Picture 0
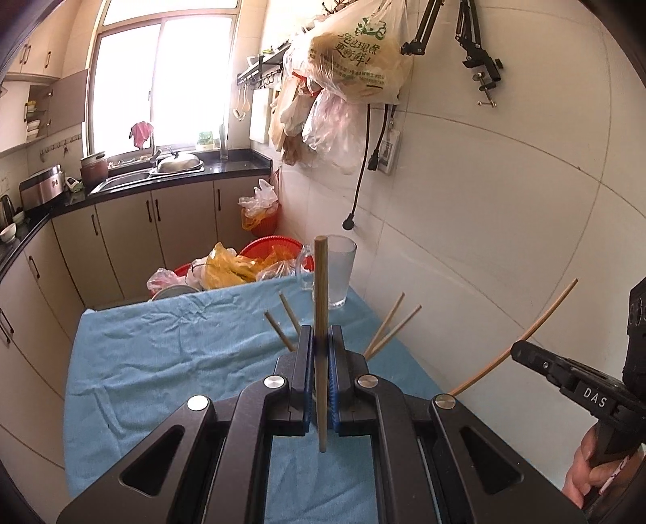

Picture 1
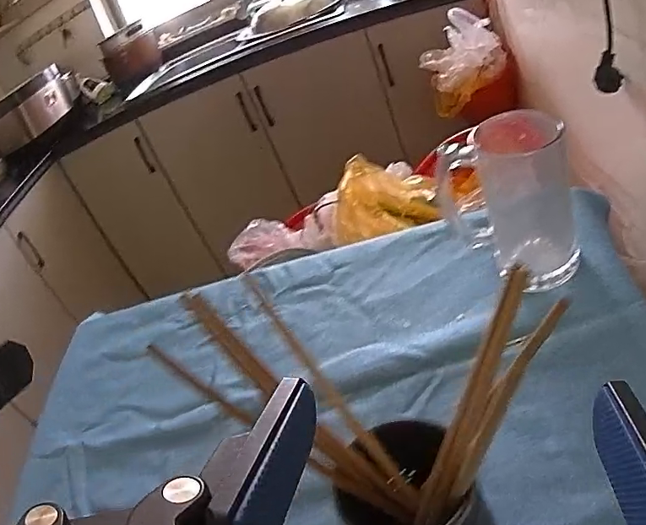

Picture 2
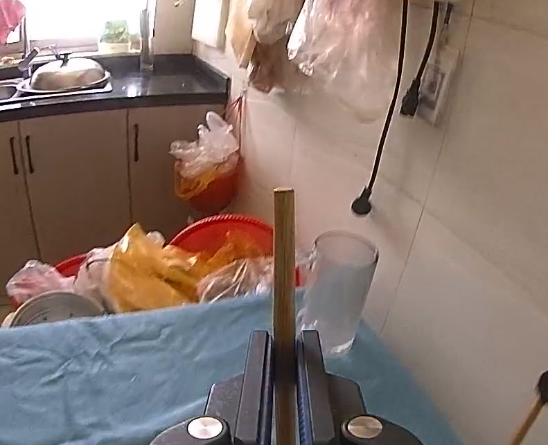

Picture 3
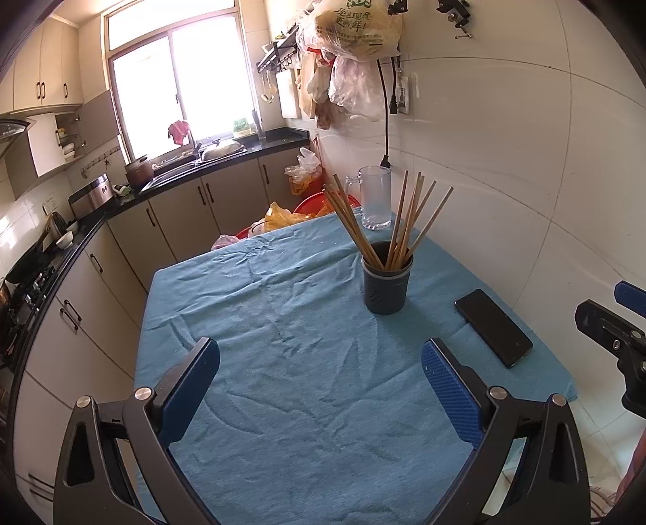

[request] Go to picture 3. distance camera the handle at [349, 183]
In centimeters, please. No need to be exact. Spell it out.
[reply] fifty-eight centimetres
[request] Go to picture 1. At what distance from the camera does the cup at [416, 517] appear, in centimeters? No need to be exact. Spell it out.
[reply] twenty-eight centimetres
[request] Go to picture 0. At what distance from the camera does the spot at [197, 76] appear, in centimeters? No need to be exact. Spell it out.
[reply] one hundred twenty-three centimetres
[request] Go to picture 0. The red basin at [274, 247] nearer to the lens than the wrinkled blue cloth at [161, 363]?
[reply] no
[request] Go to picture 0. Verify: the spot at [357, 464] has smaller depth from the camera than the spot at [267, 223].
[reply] yes
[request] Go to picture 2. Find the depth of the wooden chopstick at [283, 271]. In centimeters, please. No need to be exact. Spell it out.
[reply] eleven centimetres
